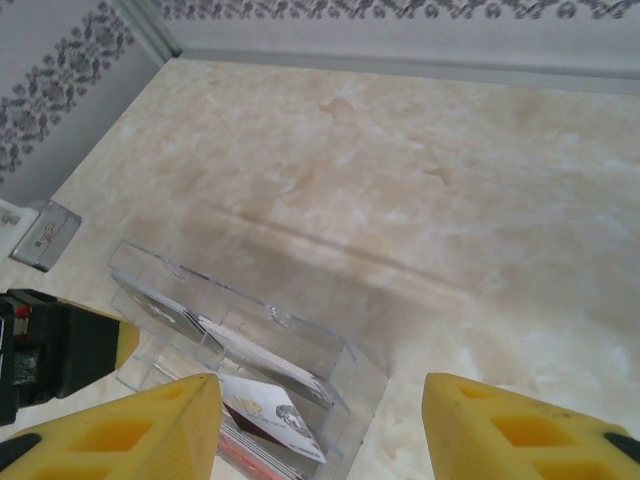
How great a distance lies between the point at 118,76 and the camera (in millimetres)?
638

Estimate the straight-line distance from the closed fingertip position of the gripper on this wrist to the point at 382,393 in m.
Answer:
0.193

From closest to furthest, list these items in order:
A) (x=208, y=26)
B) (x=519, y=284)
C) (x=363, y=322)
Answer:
(x=519, y=284) < (x=363, y=322) < (x=208, y=26)

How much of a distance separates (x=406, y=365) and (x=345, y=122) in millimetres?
258

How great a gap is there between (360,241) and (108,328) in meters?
0.202

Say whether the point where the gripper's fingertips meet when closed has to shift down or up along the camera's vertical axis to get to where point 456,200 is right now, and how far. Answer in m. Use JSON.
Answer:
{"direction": "up", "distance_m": 0.071}

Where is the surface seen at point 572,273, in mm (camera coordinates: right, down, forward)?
(171, 20, 264)

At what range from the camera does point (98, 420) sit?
0.070 m

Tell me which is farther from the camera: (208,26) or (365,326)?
(208,26)

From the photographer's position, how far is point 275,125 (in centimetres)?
45.3

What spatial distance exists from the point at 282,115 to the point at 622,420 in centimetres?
40.6

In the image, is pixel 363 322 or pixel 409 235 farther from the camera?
pixel 409 235

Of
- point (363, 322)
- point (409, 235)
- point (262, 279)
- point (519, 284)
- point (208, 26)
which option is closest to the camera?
point (519, 284)

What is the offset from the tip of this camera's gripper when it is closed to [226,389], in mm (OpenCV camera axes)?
(-60, 56, 154)

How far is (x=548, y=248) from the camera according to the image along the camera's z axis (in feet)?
0.910

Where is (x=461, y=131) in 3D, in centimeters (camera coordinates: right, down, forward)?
(12.8, -10.2, 35.5)

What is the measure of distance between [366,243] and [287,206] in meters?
0.096

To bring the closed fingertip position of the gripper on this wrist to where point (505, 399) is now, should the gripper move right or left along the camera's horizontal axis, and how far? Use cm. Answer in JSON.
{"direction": "right", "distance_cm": 3.5}

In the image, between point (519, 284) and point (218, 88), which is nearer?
point (519, 284)

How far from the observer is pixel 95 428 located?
0.069 meters

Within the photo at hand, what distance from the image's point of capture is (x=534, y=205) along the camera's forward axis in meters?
0.297

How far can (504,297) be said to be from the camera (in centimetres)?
27.2

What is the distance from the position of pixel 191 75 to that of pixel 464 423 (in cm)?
62.8

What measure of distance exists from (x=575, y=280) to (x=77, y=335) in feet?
1.082

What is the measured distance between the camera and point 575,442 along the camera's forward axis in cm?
6.1

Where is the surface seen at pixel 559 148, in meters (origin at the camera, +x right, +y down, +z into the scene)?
(0.191, -0.077, 0.312)

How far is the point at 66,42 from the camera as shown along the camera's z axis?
0.568m
